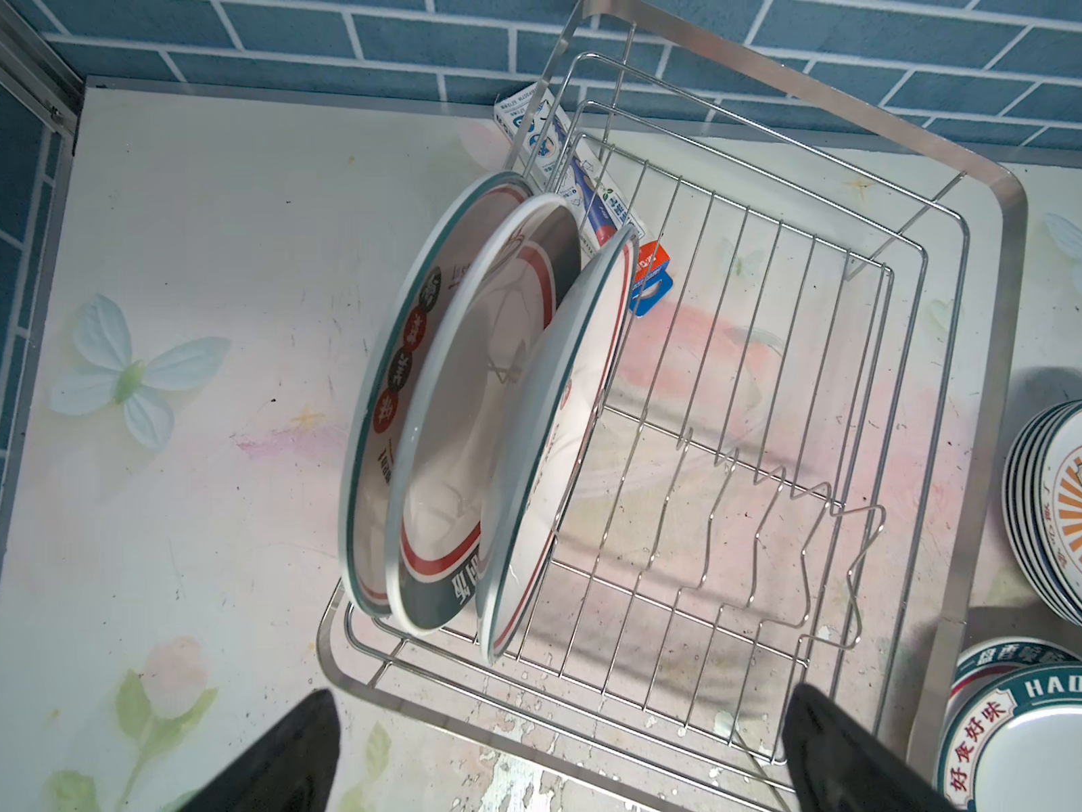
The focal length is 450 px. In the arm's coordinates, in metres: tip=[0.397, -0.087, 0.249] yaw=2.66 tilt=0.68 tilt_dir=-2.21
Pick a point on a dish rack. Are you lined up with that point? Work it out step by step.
Dish rack: pixel (713, 593)
Where the gripper would land if lowered vertically: (512, 592)
Error right in the image ~ 0.151 m
Error up in the image ~ -0.004 m
Image right, in the arm's axes = (cos(yaw), sin(yaw)) = (cos(2.66), sin(2.66)) = (-0.886, 0.463)
Image up, in the arm's axes = (-sin(yaw), cos(yaw)) = (-0.463, -0.886)
Move = error right * image right + error up * image up = 0.151 * (-0.886, 0.463) + (-0.004) * (-0.463, -0.886) = (-0.132, 0.073) m
New position = tip + move = (0.397, -0.087) + (-0.132, 0.073) = (0.265, -0.014) m
Distance to move = sqrt((-0.132)**2 + 0.073**2) = 0.151 m
Lined up (within 0.02 m)? 0.151 >= 0.02, so no
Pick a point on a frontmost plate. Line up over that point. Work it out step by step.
Frontmost plate: pixel (488, 201)
Where the gripper would land if lowered vertically: (512, 592)
Error right in the image ~ -0.017 m
Error up in the image ~ 0.140 m
Image right, in the arm's axes = (cos(yaw), sin(yaw)) = (cos(2.66), sin(2.66)) = (-0.886, 0.463)
Image up, in the arm's axes = (-sin(yaw), cos(yaw)) = (-0.463, -0.886)
Move = error right * image right + error up * image up = -0.017 * (-0.886, 0.463) + 0.140 * (-0.463, -0.886) = (-0.050, -0.132) m
New position = tip + move = (0.397, -0.087) + (-0.050, -0.132) = (0.347, -0.219) m
Distance to move = sqrt((-0.050)**2 + (-0.132)**2) = 0.141 m
Lined up to begin with (within 0.02 m)? 0.141 >= 0.02, so no
